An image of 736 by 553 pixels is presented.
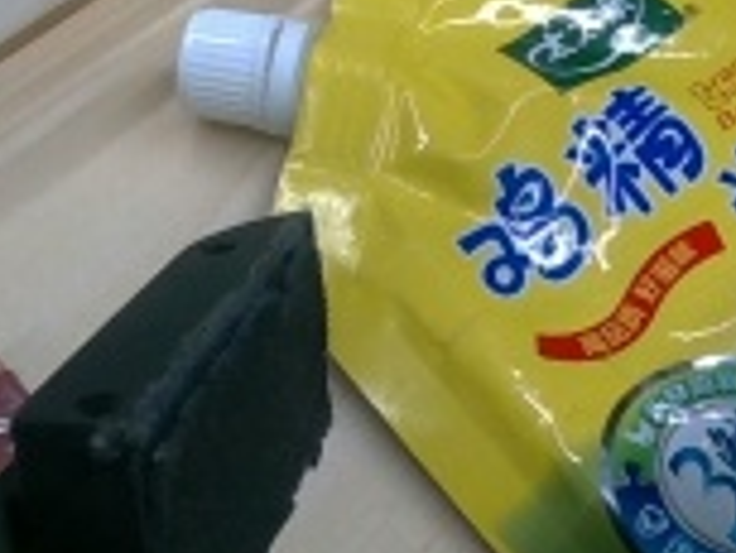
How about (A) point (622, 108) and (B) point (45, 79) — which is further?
(B) point (45, 79)

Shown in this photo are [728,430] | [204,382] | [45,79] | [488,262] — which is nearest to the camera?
[204,382]

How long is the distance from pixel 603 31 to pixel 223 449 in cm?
13.9

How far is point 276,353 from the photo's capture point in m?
0.086

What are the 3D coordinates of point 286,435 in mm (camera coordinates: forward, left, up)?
(88, 6, -13)

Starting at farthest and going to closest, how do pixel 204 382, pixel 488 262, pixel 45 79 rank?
1. pixel 45 79
2. pixel 488 262
3. pixel 204 382

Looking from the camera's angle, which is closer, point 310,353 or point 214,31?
point 310,353

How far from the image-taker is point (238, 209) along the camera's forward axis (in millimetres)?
192

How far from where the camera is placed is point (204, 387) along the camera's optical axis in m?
0.073

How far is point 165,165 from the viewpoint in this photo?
0.197m

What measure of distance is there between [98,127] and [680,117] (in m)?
0.105

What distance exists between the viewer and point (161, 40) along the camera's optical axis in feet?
0.695

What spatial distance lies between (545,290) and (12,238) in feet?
0.296

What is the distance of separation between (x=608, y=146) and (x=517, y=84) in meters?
0.021

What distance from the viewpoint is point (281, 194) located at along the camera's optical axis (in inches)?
7.16

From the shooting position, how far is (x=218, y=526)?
76 millimetres

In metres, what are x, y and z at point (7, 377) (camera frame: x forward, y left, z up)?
(0.152, 0.046, -0.013)

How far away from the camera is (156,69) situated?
0.208 m

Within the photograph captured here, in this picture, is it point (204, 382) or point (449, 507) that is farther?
point (449, 507)

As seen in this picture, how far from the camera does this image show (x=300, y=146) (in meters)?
0.184

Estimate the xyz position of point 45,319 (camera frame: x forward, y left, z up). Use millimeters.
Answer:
(183, 50, -7)

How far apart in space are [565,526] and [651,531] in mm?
13

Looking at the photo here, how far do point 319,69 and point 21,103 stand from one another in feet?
0.187
